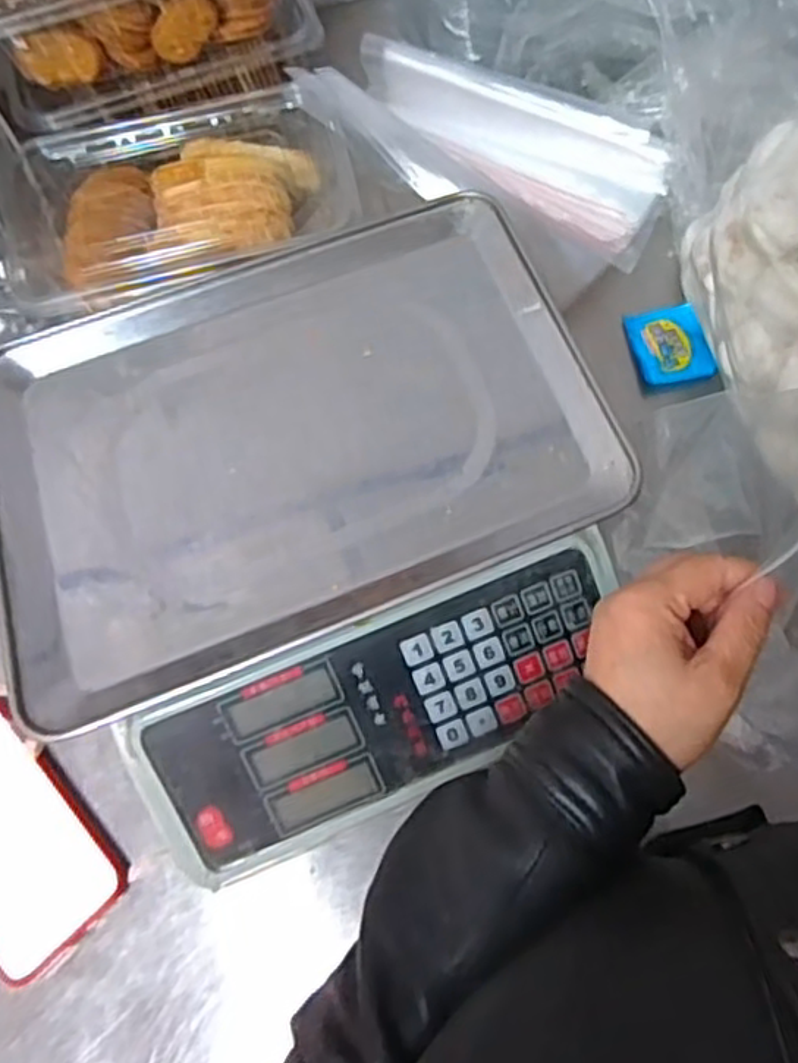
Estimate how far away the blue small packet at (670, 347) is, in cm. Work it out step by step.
Edge pixels: (631, 357), (707, 340)
Real span: about 5.9 cm
Span in the image = sqrt((707 - 631)^2 + (357 - 340)^2) = 78 px
Focal length: about 850 px
Distance from the camera = focal length * real span / span in the image = 850 * 5.9 / 78 = 64.3 cm
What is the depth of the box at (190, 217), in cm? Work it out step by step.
Edge pixels: (43, 233), (353, 167)
Real span: about 23.9 cm
Span in the image = sqrt((353 - 43)^2 + (233 - 167)^2) = 317 px
Distance from the camera = focal length * real span / span in the image = 850 * 23.9 / 317 = 64.1 cm
